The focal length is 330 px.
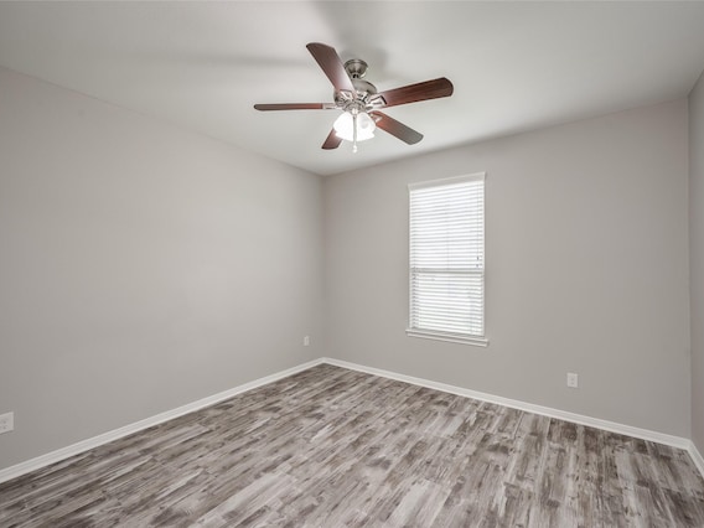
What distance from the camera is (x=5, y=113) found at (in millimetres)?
2252

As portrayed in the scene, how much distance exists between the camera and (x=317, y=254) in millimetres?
4651

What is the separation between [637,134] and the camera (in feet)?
8.38

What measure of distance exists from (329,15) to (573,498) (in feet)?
10.0

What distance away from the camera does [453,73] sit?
7.21 ft

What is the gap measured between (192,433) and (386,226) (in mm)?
2896

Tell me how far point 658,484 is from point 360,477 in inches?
74.7

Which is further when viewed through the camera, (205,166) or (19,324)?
(205,166)

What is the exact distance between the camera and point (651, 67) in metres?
2.04

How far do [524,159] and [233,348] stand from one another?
3558mm

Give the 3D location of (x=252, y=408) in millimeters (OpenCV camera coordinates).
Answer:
(-958, 1403, 3230)

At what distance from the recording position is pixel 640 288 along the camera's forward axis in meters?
2.54

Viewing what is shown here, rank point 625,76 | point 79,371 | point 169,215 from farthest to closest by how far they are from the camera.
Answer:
1. point 169,215
2. point 79,371
3. point 625,76

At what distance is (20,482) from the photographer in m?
2.19

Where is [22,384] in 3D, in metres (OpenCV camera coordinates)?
(-2.21, 0.81, 2.31)

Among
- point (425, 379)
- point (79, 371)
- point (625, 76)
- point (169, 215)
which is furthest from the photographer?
point (425, 379)

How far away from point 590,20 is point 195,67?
2.35m

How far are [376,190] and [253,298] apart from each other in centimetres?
200

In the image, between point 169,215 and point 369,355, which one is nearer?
point 169,215

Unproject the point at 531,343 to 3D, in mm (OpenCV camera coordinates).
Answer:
(1723, 765, 3061)

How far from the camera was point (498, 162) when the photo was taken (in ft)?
10.7

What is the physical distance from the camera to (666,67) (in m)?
2.03

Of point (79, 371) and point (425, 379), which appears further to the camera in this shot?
point (425, 379)
